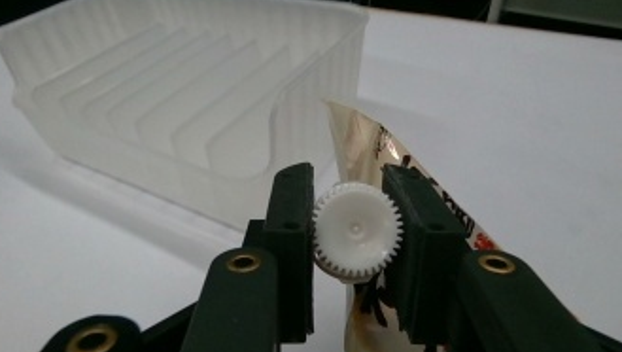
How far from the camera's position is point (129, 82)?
0.28 m

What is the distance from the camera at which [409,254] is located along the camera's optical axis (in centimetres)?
8.1

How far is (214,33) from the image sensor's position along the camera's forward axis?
13.00 inches

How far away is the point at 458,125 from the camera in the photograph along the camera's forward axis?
31.8 cm

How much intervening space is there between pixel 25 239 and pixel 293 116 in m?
0.19

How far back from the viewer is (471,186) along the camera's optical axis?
269 mm

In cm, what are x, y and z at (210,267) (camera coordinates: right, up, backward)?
(-1.7, -1.5, -6.9)

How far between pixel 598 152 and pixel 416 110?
0.430 ft

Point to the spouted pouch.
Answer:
(403, 345)

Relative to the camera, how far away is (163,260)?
24.0cm

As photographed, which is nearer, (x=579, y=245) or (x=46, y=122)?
(x=579, y=245)

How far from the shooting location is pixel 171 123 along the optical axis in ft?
0.83

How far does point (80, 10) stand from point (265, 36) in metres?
0.15

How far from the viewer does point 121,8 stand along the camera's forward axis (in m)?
0.35

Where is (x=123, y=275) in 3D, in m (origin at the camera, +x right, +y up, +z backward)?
(-0.107, -0.057, -0.233)

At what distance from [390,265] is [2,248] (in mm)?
267

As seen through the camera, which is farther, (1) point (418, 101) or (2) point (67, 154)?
(1) point (418, 101)

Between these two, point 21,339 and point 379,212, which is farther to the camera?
point 21,339
